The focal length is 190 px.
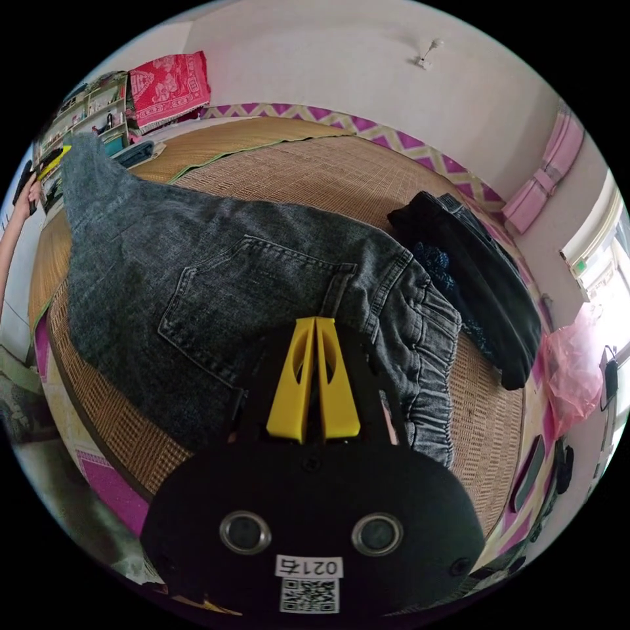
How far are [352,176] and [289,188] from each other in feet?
0.951

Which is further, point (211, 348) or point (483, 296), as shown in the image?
point (483, 296)

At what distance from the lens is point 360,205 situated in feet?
1.349

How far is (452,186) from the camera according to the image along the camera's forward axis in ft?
3.477

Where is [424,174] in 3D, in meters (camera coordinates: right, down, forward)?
(0.720, -1.000, 0.916)

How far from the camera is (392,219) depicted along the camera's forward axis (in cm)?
35.4

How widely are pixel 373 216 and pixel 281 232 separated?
0.894 ft

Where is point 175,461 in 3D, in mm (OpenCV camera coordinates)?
(-158, 154, 133)

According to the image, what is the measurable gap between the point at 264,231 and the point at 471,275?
1.118ft

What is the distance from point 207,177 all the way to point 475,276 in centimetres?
66.5

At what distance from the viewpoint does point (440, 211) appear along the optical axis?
261 mm

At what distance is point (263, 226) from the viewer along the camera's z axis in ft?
0.801

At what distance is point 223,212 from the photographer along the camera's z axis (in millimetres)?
255

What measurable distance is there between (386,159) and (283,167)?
82.2 centimetres

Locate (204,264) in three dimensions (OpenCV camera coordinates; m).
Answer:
(-0.146, -0.073, 0.207)

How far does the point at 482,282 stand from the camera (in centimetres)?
24.5

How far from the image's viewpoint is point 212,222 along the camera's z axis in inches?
9.58

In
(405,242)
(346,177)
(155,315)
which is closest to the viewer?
(155,315)

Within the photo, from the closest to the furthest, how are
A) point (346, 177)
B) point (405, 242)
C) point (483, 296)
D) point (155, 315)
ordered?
1. point (155, 315)
2. point (483, 296)
3. point (405, 242)
4. point (346, 177)

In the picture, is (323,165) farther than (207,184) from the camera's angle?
Yes

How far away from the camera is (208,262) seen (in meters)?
0.209

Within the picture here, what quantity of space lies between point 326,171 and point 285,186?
0.214 meters

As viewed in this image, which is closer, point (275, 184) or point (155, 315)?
point (155, 315)
